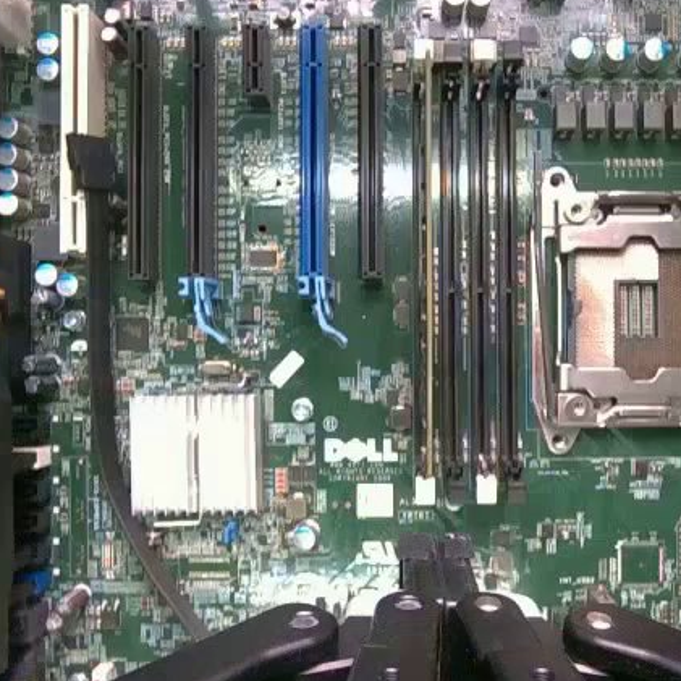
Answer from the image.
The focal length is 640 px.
Looking at the picture, what's the actual width of the finned silver heatsink at (193, 440)? (in mm)
Best guess: 44 mm.
Report the depth value at the finned silver heatsink at (193, 440). (in mm)
Close to 218 mm.
